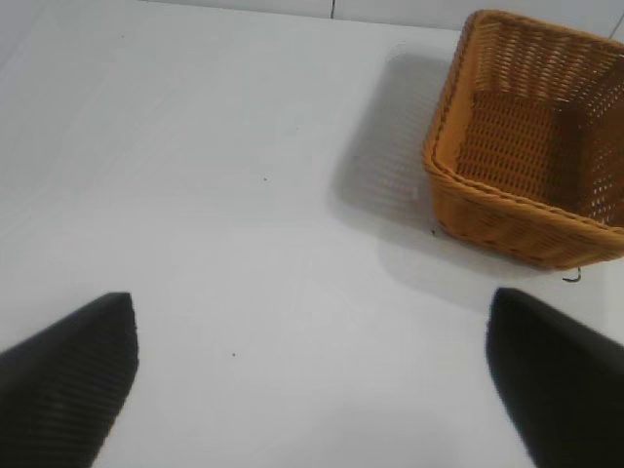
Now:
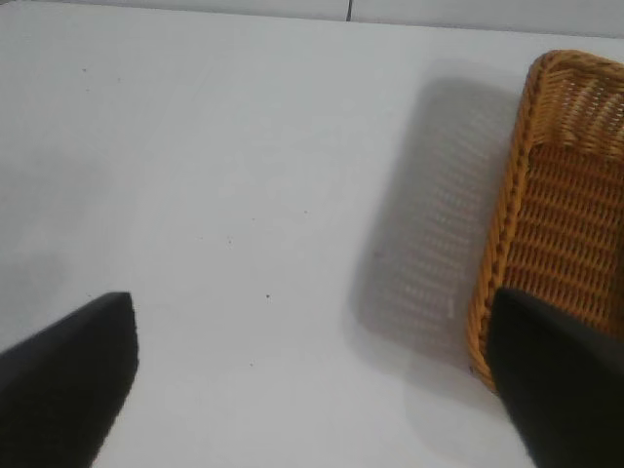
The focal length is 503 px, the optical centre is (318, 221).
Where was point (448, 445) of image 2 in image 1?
[415, 279]
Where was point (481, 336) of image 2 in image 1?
[433, 155]
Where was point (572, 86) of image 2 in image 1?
[501, 39]
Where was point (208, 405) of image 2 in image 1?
[212, 245]
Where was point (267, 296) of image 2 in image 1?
[263, 180]
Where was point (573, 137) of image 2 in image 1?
[508, 85]
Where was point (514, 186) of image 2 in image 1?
[457, 82]
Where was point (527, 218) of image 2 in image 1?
[474, 133]
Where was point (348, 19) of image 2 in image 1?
[332, 17]
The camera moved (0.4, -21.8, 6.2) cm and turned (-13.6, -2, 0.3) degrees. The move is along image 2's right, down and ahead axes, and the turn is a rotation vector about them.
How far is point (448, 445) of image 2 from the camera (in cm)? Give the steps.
Same point in image 1: (415, 279)
Lens distortion: small
With the camera's turn undone = (415, 279) rotated by (13.6, 2, -0.3) degrees = (434, 158)
Parallax in y = 158 − 445 = -287 px
Pixels from centre = 158 − 221 = -63 px
Depth = (focal length × move down − pixels from centre × move ahead) ÷ parallax = (503 × (-21.8) − (-63) × 6.2) ÷ (-287) = (-10965.4 − (-390.6)) ÷ (-287) = -10574.8 ÷ (-287) = 36.8 cm
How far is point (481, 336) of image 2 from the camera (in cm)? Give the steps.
Same point in image 1: (433, 155)
Lens distortion: small
With the camera's turn undone = (433, 155) rotated by (13.6, 2, -0.3) degrees = (459, 25)
Parallax in y = 25 − 336 = -311 px
Pixels from centre = 25 − 221 = -196 px
Depth = (focal length × move down − pixels from centre × move ahead) ÷ parallax = (503 × (-21.8) − (-196) × 6.2) ÷ (-311) = (-10965.4 − (-1215.2)) ÷ (-311) = -9750.2 ÷ (-311) = 31.4 cm
